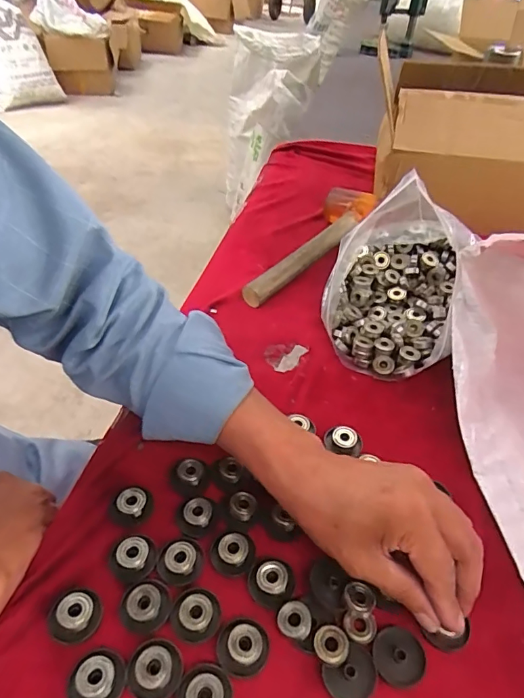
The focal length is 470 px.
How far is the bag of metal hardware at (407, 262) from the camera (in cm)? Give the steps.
Opposite edges: (415, 172), (371, 376)
True span ≈ 23.4 cm
Span in pixels = √((415 − 371)² + (376 − 172)²) = 209 px
Distance from the camera = focal length × true span ÷ span in pixels = 470 × 23.4 ÷ 209 = 52.6 cm
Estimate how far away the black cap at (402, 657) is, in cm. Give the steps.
Opposite edges: (399, 626), (399, 688)
True span ≈ 3.9 cm
Span in pixels = 688 − 626 = 62 px
Distance from the camera = focal length × true span ÷ span in pixels = 470 × 3.9 ÷ 62 = 29.6 cm
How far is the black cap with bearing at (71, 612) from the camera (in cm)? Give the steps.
Opposite edges: (75, 588), (75, 643)
True span ≈ 3.5 cm
Span in pixels = 643 − 588 = 55 px
Distance from the camera = focal length × true span ÷ span in pixels = 470 × 3.5 ÷ 55 = 29.9 cm
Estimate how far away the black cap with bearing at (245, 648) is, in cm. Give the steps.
Opposite edges: (242, 619), (242, 677)
True span ≈ 3.7 cm
Span in pixels = 677 − 619 = 58 px
Distance from the camera = focal length × true span ÷ span in pixels = 470 × 3.7 ÷ 58 = 30.0 cm
